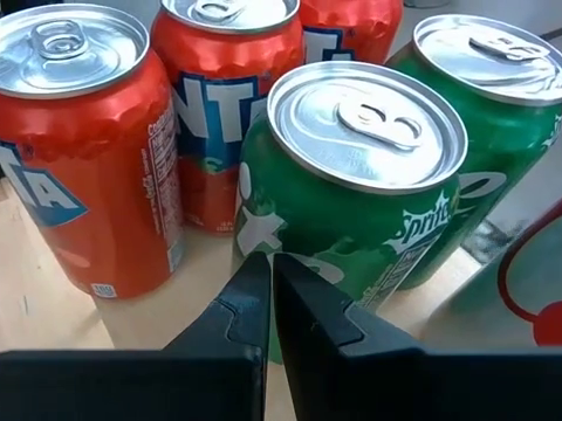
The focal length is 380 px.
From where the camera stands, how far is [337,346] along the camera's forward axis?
0.199ft

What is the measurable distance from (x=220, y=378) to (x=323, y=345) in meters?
0.03

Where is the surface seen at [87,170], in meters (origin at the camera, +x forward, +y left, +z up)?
(0.113, 0.060, 0.013)

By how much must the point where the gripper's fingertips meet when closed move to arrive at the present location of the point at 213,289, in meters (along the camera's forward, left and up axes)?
(0.087, 0.035, -0.024)

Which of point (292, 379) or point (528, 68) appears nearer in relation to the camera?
point (292, 379)

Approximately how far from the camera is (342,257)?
0.10 metres

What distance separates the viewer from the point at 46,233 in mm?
140

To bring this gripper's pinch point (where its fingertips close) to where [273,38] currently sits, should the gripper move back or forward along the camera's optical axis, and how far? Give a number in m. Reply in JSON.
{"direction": "forward", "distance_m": 0.027}

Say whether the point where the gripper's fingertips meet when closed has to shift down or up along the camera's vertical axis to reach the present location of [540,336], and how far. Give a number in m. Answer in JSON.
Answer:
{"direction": "down", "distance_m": 0.021}

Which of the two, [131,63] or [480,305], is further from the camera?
[480,305]

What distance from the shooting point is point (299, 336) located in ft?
0.26

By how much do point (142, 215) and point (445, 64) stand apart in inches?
4.66

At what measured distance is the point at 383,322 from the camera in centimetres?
7.0

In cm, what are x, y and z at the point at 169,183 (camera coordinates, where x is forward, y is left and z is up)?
(14.6, 4.4, 1.1)

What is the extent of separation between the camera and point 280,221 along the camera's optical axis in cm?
10.5

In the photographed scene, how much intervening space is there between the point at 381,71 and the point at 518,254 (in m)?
0.08

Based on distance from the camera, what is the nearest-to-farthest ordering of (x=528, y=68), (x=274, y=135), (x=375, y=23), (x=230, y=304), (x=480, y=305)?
(x=230, y=304), (x=274, y=135), (x=528, y=68), (x=480, y=305), (x=375, y=23)

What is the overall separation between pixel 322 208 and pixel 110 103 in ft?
0.23

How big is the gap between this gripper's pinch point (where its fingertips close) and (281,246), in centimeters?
0.7

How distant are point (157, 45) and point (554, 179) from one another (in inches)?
81.97

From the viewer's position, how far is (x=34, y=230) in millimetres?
366

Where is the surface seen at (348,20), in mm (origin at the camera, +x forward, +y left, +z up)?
(167, -29, 83)

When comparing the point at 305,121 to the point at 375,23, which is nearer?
the point at 305,121

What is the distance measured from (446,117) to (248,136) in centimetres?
5.6

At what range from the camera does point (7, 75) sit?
0.332 feet

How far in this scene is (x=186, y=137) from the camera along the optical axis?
0.526ft

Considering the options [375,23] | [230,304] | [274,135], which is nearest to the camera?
[230,304]
